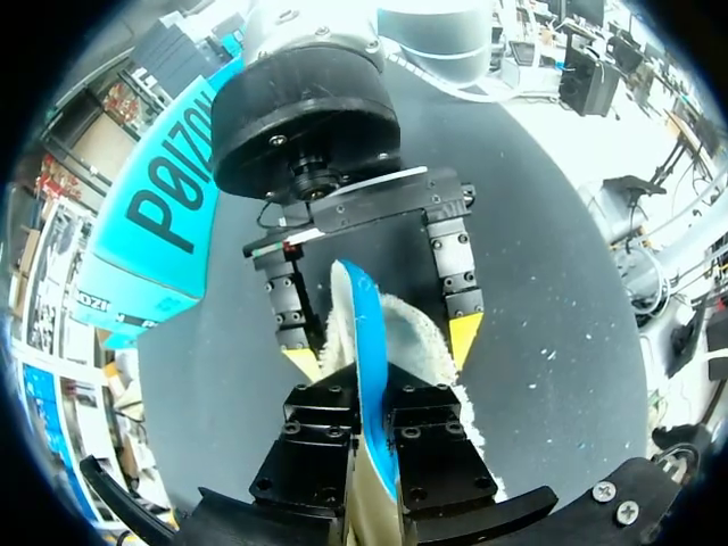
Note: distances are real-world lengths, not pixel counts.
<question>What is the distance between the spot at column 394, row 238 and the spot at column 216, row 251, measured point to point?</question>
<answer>216 mm.</answer>
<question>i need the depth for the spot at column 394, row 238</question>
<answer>187 mm.</answer>
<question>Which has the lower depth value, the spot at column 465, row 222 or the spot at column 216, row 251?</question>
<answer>The spot at column 465, row 222.</answer>
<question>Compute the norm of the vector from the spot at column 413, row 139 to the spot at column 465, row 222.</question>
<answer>114 mm.</answer>
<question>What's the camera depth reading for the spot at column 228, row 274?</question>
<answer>228 mm.</answer>
